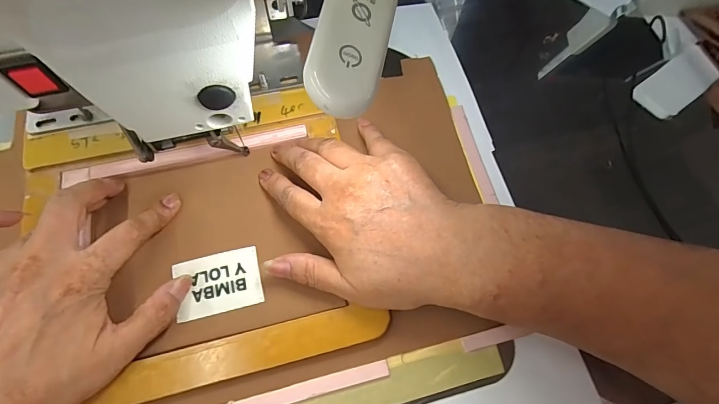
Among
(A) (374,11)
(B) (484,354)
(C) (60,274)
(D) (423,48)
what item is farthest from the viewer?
(D) (423,48)

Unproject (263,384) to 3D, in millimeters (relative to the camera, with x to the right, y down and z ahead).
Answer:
(-62, 117, 242)

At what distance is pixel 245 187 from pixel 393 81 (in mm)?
160

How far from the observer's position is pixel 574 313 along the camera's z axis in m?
0.201

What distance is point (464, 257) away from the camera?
8.26 inches

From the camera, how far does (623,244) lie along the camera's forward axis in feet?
0.672

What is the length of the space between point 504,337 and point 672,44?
333 mm

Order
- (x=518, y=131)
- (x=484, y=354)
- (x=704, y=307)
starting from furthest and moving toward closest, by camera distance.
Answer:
(x=518, y=131) → (x=484, y=354) → (x=704, y=307)

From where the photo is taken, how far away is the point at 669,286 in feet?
0.621

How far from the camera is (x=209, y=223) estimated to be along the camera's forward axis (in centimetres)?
28.5

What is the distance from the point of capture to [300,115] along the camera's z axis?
313mm

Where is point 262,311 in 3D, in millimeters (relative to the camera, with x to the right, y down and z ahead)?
(-67, 75, 260)

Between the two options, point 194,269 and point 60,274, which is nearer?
point 60,274

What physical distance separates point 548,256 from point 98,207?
0.308 meters

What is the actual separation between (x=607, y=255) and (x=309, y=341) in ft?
0.602

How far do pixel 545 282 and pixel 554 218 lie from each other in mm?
42

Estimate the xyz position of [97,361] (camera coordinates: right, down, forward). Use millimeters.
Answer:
(-150, 91, 217)

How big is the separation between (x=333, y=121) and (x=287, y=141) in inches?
1.63

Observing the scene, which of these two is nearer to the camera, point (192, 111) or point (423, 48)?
point (192, 111)

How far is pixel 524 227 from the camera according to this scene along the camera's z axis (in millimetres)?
213

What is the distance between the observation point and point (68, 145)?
0.955ft

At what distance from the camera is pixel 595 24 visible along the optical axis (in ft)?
1.524

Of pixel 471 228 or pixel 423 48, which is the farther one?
pixel 423 48
